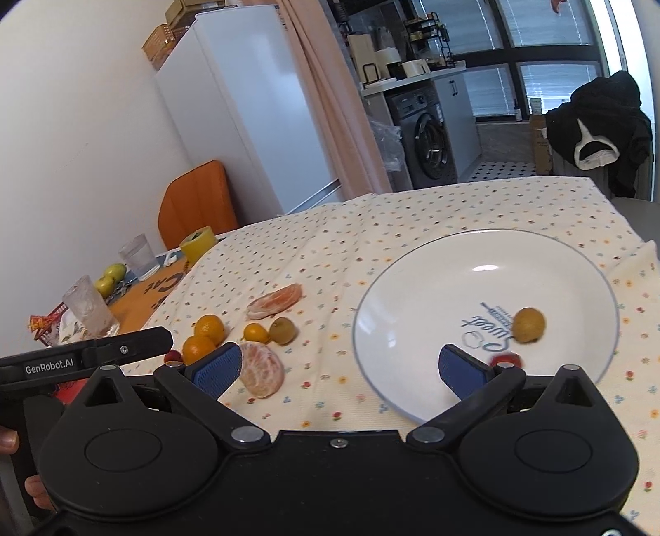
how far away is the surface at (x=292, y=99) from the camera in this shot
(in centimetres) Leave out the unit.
104.7

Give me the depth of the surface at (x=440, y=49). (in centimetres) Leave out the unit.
202.0

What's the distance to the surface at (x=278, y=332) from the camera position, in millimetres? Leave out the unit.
297

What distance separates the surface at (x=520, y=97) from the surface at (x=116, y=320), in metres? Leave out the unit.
2.877

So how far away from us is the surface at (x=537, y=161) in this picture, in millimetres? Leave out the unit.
1882

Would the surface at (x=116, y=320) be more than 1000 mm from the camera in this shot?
no

